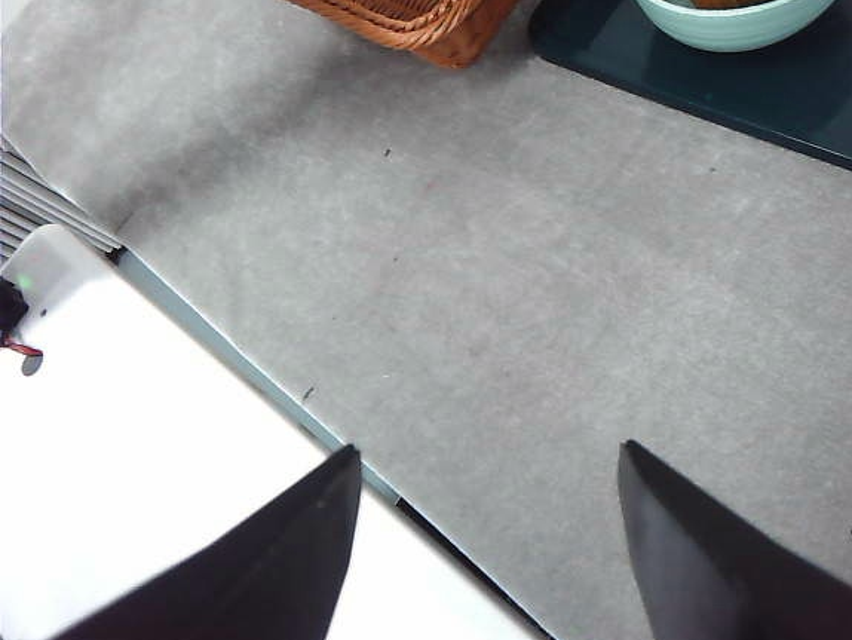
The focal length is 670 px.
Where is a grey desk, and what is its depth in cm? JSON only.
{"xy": [594, 278], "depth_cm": 34.3}
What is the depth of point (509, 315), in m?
0.353
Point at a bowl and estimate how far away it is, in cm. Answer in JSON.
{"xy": [728, 17], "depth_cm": 29.9}
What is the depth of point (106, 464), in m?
0.411
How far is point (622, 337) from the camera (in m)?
0.327
